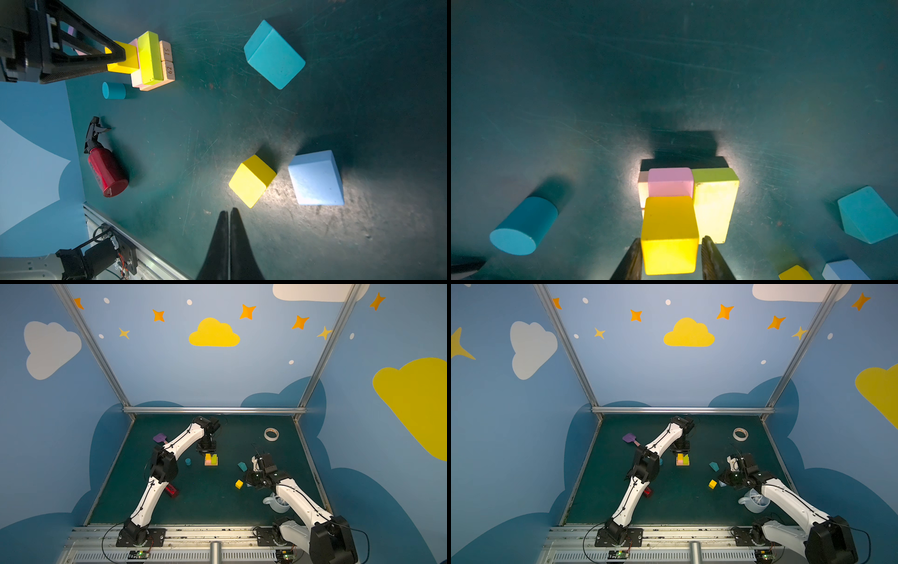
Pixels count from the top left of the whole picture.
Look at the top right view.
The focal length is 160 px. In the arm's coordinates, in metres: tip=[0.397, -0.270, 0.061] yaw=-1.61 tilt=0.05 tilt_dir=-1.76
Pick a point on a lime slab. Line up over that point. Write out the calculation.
Lime slab: pixel (715, 206)
Where the gripper would land: (670, 246)
Offset right in the picture ≈ 0.034 m
Offset up in the picture ≈ 0.006 m
Picture right, in the arm's axes = (cos(yaw), sin(yaw)) = (cos(-1.61), sin(-1.61)) = (-0.039, -0.999)
Picture up, in the arm's axes = (-sin(yaw), cos(yaw)) = (0.999, -0.039)
Move = offset right · picture right + offset up · picture up = 0.034 · (-0.039, -0.999) + 0.006 · (0.999, -0.039) = (0.005, -0.034) m
New position = tip + move = (0.397, -0.270) + (0.005, -0.034) = (0.402, -0.304) m
Distance to move = √(0.005² + (-0.034)²) = 0.034 m
Lined up already (within 0.02 m)? 0.034 ≥ 0.02, so no
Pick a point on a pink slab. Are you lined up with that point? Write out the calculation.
Pink slab: pixel (670, 182)
Where the gripper would land: (670, 246)
Offset right in the picture ≈ 0.002 m
Offset up in the picture ≈ 0.028 m
Picture right, in the arm's axes = (cos(yaw), sin(yaw)) = (cos(-1.61), sin(-1.61)) = (-0.039, -0.999)
Picture up, in the arm's axes = (-sin(yaw), cos(yaw)) = (0.999, -0.039)
Move = offset right · picture right + offset up · picture up = 0.002 · (-0.039, -0.999) + 0.028 · (0.999, -0.039) = (0.028, -0.003) m
New position = tip + move = (0.397, -0.270) + (0.028, -0.003) = (0.425, -0.273) m
Distance to move = √(0.028² + (-0.003)²) = 0.028 m
Lined up (within 0.02 m)? 0.028 ≥ 0.02, so no
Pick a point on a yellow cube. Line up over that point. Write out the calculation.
Yellow cube: pixel (670, 232)
Where the gripper would land: (670, 246)
Offset right in the picture ≈ 0.000 m
Offset up in the picture ≈ 0.016 m
Picture right, in the arm's axes = (cos(yaw), sin(yaw)) = (cos(-1.61), sin(-1.61)) = (-0.039, -0.999)
Picture up, in the arm's axes = (-sin(yaw), cos(yaw)) = (0.999, -0.039)
Move = offset right · picture right + offset up · picture up = 0.000 · (-0.039, -0.999) + 0.016 · (0.999, -0.039) = (0.016, -0.001) m
New position = tip + move = (0.397, -0.270) + (0.016, -0.001) = (0.413, -0.271) m
Distance to move = √(0.016² + (-0.001)²) = 0.016 m
Lined up already (within 0.02 m)? 0.016 < 0.02, so yes
